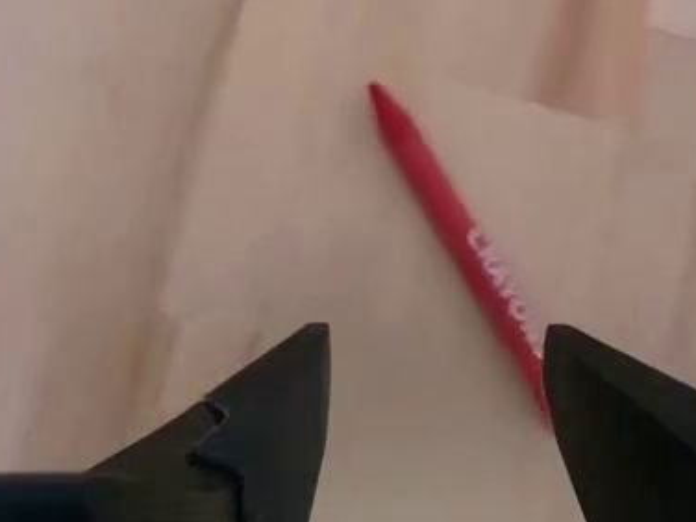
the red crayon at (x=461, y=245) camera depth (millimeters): 132
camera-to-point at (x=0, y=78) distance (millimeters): 133
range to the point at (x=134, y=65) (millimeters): 134
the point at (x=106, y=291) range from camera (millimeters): 132
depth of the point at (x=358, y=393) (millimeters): 131
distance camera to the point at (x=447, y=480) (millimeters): 131
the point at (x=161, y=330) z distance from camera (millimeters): 131
